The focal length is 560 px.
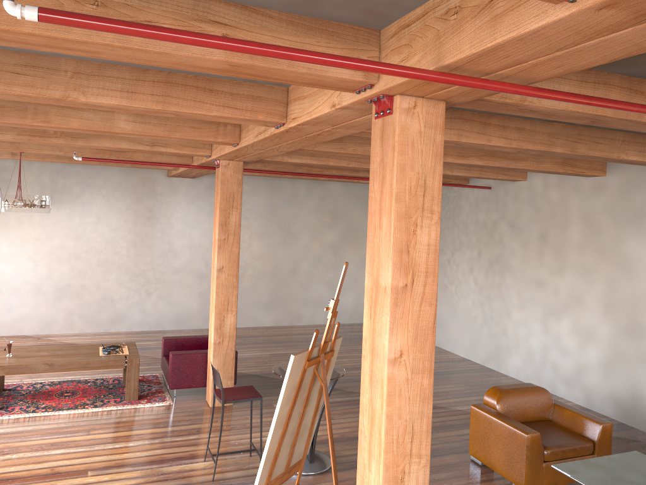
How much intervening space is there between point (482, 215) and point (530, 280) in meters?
1.58

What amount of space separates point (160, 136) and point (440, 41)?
360 centimetres

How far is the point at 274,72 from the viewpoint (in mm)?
2699

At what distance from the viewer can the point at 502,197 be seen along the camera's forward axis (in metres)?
9.29

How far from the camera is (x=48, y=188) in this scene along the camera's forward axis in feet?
34.2

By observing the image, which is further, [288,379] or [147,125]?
[147,125]

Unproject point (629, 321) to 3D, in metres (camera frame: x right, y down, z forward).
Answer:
(3.84, 1.32, 7.01)

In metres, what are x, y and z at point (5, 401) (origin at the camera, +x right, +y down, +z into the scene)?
(-3.85, 2.25, 6.78)

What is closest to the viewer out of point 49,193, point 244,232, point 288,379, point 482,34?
point 482,34

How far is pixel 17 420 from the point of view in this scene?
626 cm

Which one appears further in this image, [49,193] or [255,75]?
[49,193]

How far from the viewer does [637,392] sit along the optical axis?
22.5 ft

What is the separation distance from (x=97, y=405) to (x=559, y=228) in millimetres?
6666

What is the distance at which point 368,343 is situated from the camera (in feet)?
10.0

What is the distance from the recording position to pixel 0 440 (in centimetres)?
573

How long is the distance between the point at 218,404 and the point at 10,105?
4197mm

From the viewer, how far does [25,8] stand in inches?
67.8

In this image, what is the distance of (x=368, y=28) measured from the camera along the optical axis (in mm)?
2793

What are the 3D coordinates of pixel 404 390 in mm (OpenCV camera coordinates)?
(425, 905, 2909)

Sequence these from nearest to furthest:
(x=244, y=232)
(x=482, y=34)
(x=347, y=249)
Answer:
(x=482, y=34) → (x=244, y=232) → (x=347, y=249)

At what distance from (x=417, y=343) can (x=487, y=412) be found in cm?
313

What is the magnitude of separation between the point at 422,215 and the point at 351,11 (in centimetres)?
107

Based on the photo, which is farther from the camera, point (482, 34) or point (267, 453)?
point (267, 453)
